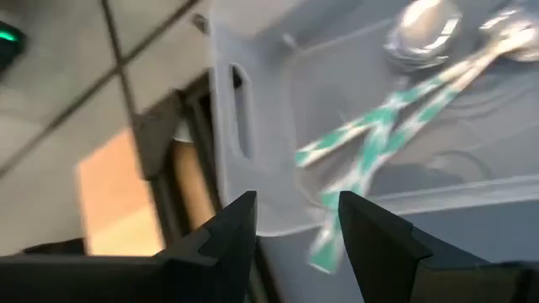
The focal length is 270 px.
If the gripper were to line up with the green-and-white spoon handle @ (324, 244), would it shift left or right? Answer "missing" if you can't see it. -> My answer: right.
